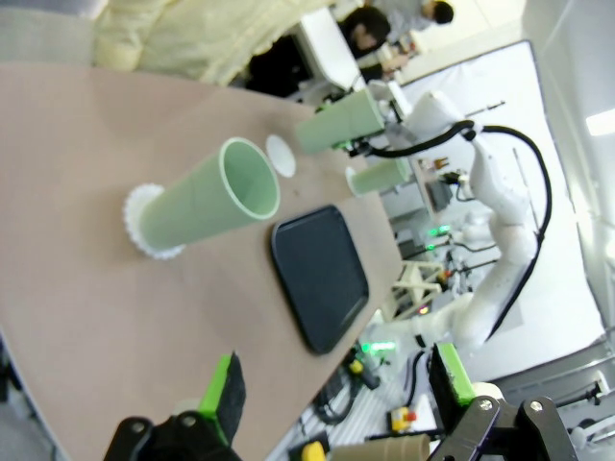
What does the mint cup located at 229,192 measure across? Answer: 7.3 centimeters.
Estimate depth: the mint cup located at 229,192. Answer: 30.9 centimeters.
